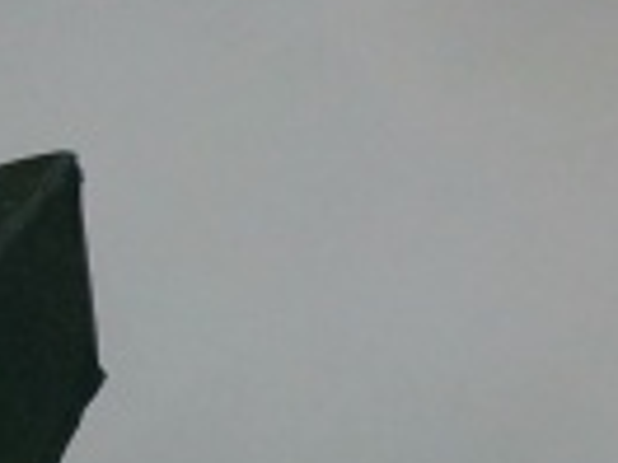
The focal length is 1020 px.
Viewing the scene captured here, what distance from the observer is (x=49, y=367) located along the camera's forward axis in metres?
0.096

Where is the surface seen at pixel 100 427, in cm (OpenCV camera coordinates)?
(-4.6, 4.4, 22.7)

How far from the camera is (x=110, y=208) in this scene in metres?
0.283

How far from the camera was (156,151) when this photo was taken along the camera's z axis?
0.993ft

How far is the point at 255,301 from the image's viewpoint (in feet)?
0.853

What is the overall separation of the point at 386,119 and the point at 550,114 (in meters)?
0.057

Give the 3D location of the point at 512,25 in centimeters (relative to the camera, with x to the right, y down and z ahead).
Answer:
(7.7, -7.7, 37.9)

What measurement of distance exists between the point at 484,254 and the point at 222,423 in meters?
0.092

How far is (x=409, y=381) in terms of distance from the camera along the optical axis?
0.801 ft

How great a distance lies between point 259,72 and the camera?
1.118 feet

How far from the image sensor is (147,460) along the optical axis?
22.2 cm

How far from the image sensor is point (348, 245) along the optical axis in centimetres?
27.9

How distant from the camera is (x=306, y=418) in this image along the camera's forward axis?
23.4 centimetres

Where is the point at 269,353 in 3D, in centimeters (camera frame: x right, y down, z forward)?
(-0.9, 3.0, 24.8)
